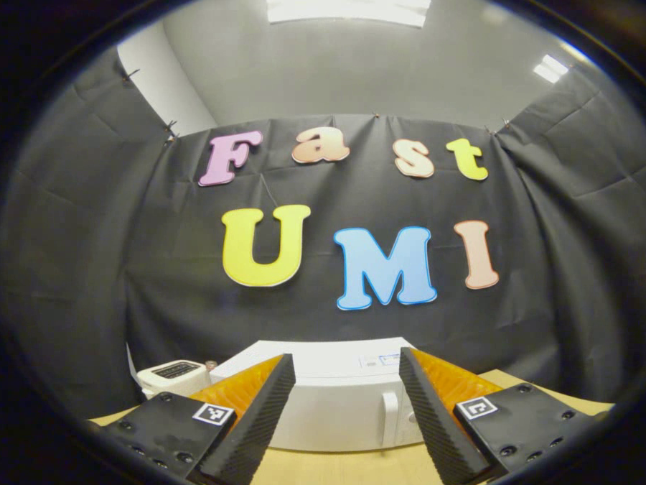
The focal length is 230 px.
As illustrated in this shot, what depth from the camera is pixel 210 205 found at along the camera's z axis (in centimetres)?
90.2

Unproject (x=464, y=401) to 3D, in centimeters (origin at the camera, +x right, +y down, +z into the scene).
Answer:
(5.8, 7.6, 6.0)

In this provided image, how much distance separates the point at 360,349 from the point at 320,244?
0.441 m

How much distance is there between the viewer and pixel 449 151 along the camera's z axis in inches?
38.95

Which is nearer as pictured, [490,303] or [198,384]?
[198,384]

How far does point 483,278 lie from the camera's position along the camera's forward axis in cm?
75.4

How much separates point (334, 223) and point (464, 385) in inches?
31.36

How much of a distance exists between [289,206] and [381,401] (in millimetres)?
783

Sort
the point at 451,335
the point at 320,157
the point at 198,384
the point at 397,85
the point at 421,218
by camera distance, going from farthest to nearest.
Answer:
the point at 397,85, the point at 320,157, the point at 421,218, the point at 451,335, the point at 198,384

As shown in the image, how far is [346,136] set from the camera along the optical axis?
1.018 metres

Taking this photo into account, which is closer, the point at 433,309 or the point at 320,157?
the point at 433,309

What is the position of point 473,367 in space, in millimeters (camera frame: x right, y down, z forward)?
(566, 544, 614)

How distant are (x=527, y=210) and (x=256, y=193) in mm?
1344

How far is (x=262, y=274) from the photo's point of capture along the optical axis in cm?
78.1

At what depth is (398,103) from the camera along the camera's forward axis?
2025 millimetres

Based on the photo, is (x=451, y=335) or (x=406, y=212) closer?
(x=451, y=335)

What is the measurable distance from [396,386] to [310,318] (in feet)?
1.524

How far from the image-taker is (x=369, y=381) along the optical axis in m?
0.322

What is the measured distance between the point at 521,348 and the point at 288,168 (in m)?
1.375

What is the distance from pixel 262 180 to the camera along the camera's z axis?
949 millimetres

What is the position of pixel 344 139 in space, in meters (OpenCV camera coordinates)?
(0.093, -0.569, 1.006)

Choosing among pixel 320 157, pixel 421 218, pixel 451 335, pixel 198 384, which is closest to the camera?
pixel 198 384

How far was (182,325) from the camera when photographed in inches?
28.13
